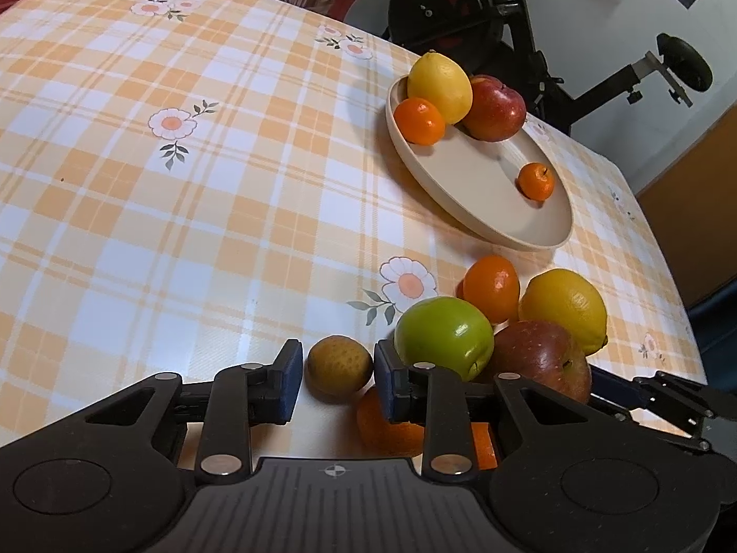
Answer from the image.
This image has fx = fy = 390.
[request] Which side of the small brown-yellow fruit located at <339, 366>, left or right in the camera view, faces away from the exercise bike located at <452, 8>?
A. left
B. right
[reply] A
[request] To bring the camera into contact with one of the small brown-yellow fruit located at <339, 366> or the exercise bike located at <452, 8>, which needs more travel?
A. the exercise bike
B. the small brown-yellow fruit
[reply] A
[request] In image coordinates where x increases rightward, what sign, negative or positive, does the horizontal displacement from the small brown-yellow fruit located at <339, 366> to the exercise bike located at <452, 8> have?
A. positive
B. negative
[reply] A
